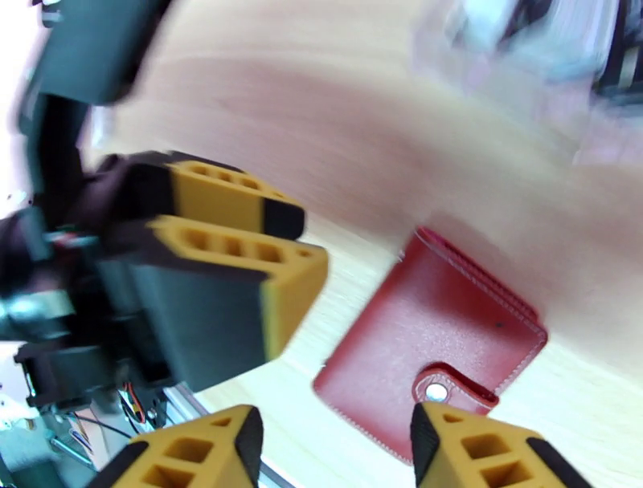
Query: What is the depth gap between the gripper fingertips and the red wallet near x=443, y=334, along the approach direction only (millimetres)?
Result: 52 millimetres
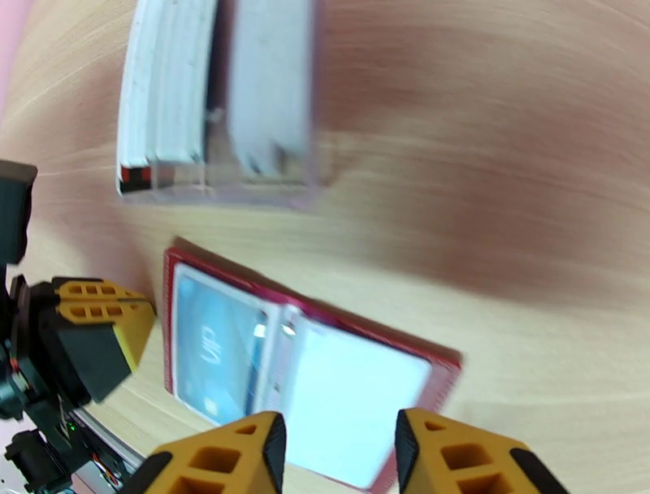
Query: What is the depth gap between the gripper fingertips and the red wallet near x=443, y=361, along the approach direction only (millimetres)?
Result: 43 millimetres
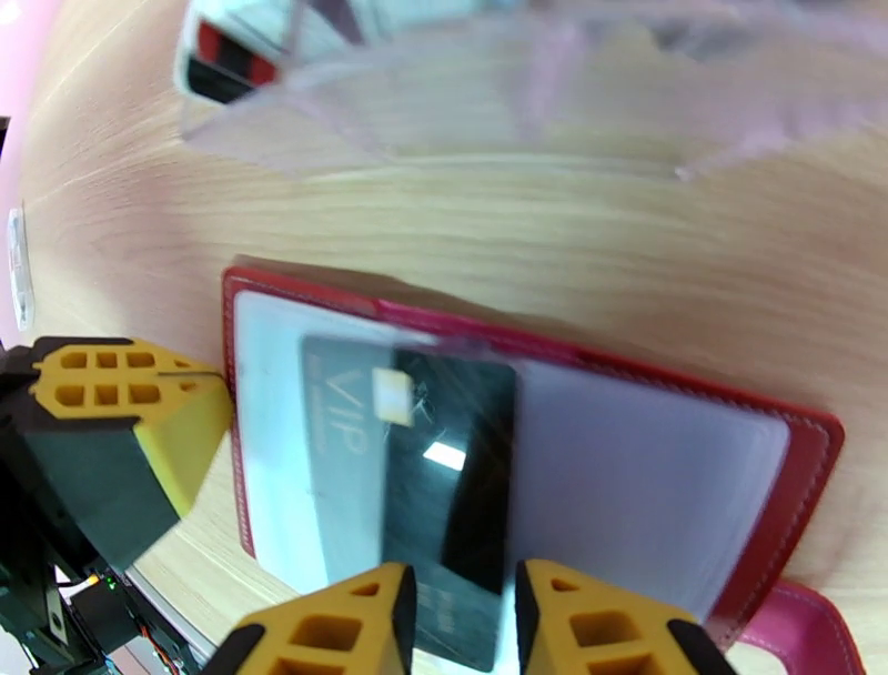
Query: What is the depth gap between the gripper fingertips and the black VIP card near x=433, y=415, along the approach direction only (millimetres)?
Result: 20 millimetres
